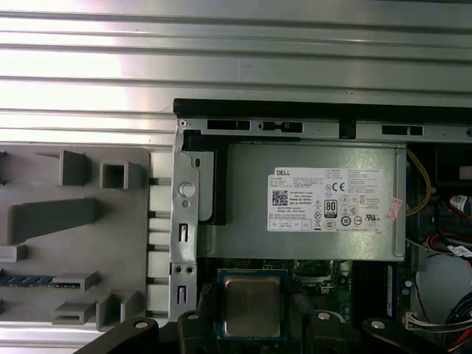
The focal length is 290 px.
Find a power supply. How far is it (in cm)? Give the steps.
Location: (317, 207)
Edge pixels: (301, 258), (302, 141)
Apparent size = √((302 − 301)² + (258 − 141)²) = 117 px
Real size ≈ 7.8 cm
Distance from the camera = focal length × real size / apparent size = 290 × 7.8 / 117 = 19.3 cm
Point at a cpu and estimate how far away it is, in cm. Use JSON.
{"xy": [252, 304], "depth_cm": 15.2}
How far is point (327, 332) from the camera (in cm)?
9.9
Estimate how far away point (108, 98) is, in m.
0.35
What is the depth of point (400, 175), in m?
0.20
